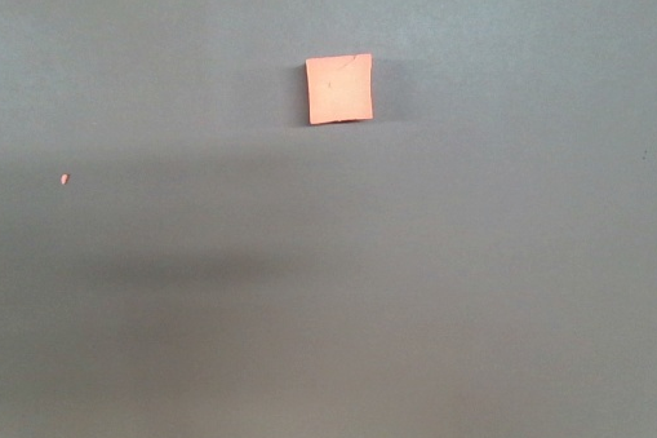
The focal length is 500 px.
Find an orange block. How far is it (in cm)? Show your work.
Pixel: (338, 79)
Edges: (338, 57), (343, 120)
Apparent size = √((343 - 338)² + (120 - 57)²) = 63 px
True size ≈ 5.9 cm
Depth = focal length × true size / apparent size = 500 × 5.9 / 63 = 46.8 cm
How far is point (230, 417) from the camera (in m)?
0.701
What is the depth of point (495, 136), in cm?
53.9
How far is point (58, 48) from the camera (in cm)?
52.2
